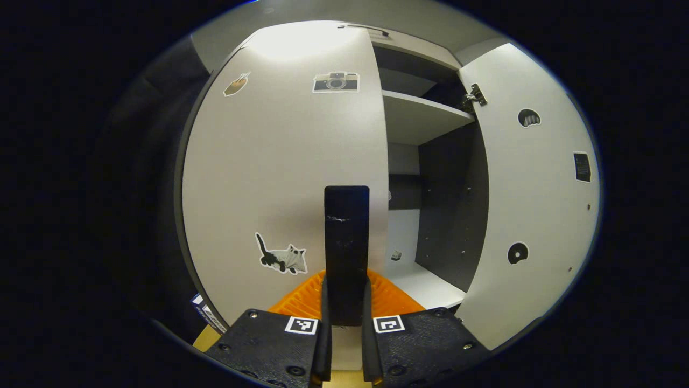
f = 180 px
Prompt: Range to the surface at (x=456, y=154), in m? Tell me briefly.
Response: 0.332 m.

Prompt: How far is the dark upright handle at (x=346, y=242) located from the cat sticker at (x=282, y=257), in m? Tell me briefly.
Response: Approximately 0.091 m.

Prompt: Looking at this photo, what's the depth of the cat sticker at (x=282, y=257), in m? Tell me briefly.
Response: It's about 0.163 m away.

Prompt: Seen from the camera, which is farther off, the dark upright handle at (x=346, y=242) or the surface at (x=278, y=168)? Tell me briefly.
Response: It's the surface at (x=278, y=168).

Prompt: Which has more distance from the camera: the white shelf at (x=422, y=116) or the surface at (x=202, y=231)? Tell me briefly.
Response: The white shelf at (x=422, y=116), I'd say.

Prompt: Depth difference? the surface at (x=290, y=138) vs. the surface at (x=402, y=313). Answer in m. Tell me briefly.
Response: Approximately 0.086 m.

